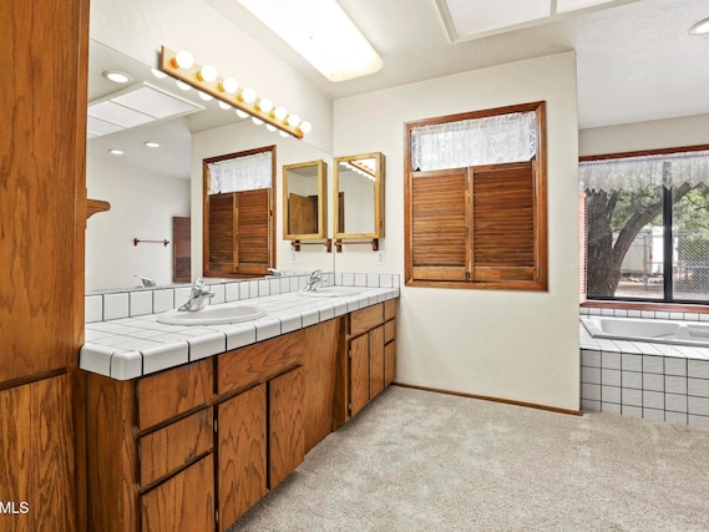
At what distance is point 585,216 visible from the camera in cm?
411

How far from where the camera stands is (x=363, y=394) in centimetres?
240

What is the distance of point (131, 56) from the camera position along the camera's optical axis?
5.17 ft

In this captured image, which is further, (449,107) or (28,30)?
(449,107)

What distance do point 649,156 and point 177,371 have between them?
177 inches

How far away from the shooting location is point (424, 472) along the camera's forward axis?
183cm

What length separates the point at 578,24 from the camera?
2.20 metres

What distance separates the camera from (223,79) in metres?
2.07

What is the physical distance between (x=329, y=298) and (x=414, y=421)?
942mm

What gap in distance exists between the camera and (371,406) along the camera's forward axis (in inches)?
104

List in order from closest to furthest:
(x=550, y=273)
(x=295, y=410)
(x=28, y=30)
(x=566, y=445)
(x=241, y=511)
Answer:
(x=28, y=30), (x=241, y=511), (x=295, y=410), (x=566, y=445), (x=550, y=273)

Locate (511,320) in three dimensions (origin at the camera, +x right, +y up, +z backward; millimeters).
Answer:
(1098, -386, -2706)

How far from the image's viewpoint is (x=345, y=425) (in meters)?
2.31

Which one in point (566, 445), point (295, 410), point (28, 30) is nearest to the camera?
point (28, 30)

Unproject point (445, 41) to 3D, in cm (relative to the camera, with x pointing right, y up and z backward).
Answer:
(56, 140, -239)

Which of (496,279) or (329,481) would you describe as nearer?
(329,481)

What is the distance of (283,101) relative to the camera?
2597 mm

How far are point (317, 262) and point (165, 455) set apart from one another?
81.0 inches

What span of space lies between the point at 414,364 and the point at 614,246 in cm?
265

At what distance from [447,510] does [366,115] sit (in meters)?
2.73

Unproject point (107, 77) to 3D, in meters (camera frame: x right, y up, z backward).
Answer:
(-0.99, 0.76, -1.47)

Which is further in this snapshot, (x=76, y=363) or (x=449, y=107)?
(x=449, y=107)

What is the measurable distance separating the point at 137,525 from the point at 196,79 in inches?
74.1
